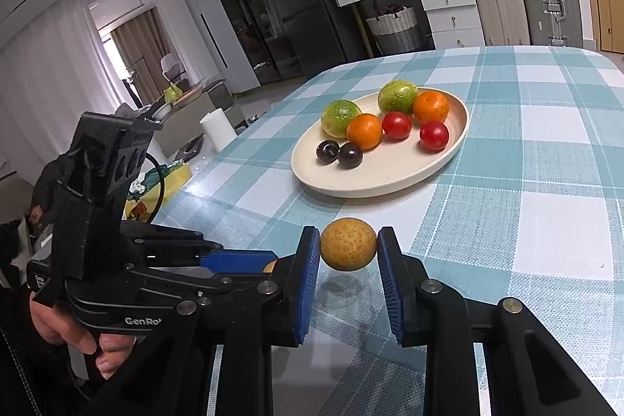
Query: Is the width of the orange at 365,130 larger than 17 mm?
Result: Yes
Query: To get to the paper towel roll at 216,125, must the cream plate at 392,166 move right or left in the picture?
Result: left
Query: Relative to the orange at 365,130, how far left/right, up/down and forward/back is the paper towel roll at 216,125, using the camera's directions? Report lengths in mm.
Result: left by 369, up by 80, forward by 374
Query: The cream plate at 392,166 stays put; to reach it, must the paper towel roll move farther from the camera or closer to it?
Result: closer
